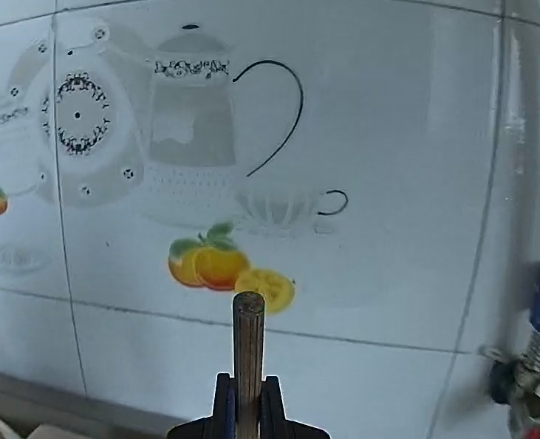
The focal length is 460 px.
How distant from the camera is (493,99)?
0.905 ft

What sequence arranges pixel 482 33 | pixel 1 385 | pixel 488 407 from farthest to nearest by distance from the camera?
pixel 1 385 → pixel 488 407 → pixel 482 33

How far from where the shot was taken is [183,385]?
380 millimetres

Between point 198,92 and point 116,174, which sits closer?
point 198,92

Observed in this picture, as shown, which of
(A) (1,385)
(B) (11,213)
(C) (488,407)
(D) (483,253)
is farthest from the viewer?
(A) (1,385)

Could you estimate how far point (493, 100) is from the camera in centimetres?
27.6

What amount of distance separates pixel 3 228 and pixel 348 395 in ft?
1.126

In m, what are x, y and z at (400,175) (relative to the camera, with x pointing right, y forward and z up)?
(0.089, 0.302, 0.031)

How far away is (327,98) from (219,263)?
14.5 centimetres

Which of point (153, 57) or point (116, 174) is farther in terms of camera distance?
point (116, 174)

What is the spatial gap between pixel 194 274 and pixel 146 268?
0.134ft

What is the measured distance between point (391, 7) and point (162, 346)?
1.055 ft

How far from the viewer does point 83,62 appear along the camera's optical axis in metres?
0.317

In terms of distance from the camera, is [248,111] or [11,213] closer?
[248,111]

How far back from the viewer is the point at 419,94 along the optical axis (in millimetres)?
285

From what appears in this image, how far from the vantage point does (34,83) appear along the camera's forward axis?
1.075 ft

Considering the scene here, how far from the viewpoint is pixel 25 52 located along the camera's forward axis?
1.054 feet

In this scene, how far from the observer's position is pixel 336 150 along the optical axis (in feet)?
1.002

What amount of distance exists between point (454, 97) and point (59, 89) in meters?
0.293

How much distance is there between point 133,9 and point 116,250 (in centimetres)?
19.2

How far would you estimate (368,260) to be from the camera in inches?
12.64

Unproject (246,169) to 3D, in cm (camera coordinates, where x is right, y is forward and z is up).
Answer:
(-1.6, 31.9, 3.5)

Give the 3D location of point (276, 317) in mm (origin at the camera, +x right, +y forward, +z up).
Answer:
(5, 346, -75)
